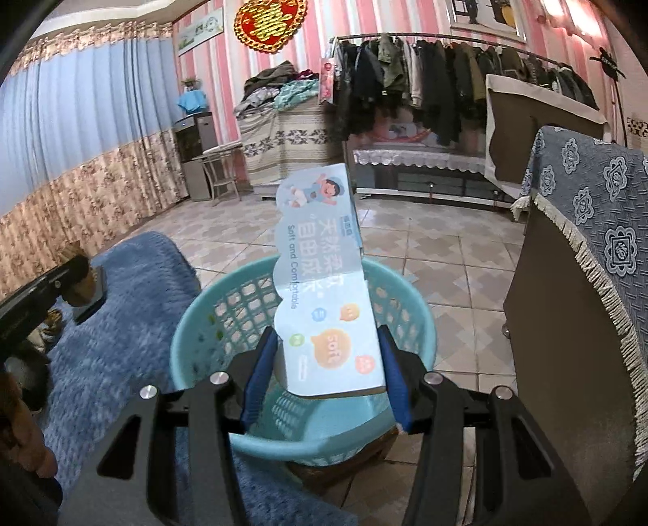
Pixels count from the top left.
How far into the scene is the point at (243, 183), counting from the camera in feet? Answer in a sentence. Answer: I'd estimate 8.3 ft.
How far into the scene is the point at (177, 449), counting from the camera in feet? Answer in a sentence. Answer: I'd estimate 0.4 ft.
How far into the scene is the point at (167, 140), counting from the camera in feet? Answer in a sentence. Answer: I'd estimate 7.4 ft.
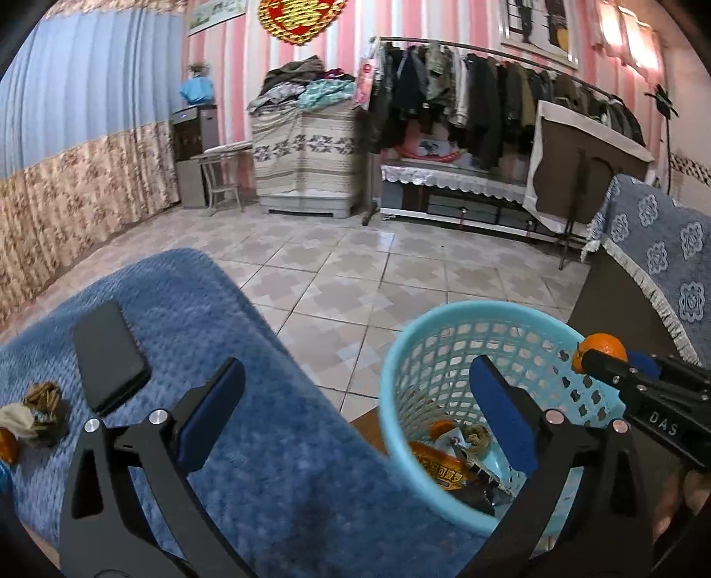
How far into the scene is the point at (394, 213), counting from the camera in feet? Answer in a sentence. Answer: I'd estimate 6.3 ft.
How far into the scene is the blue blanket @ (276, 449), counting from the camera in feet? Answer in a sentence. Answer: I'd estimate 0.5 ft.
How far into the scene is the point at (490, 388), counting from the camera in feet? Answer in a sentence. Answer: I'd estimate 0.3 ft.
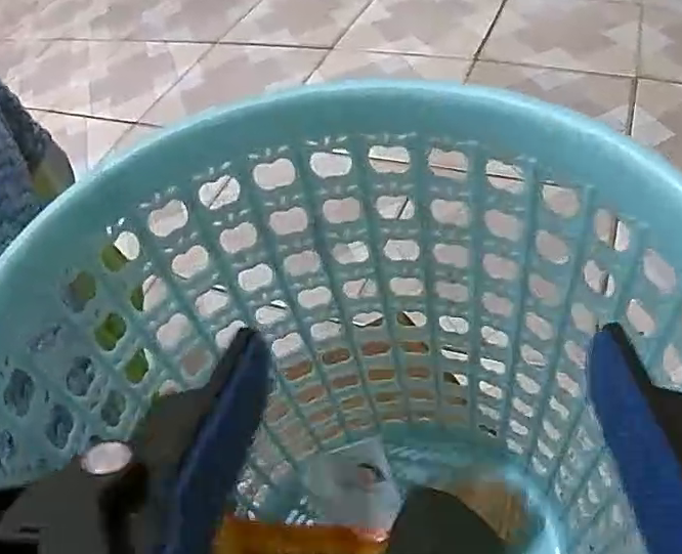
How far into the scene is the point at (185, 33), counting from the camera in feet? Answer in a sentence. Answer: I'd estimate 4.7 ft.
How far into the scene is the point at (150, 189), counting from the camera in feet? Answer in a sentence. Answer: I'd estimate 0.8 ft.
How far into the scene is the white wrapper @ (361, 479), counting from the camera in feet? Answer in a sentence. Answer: I'd estimate 1.1 ft.
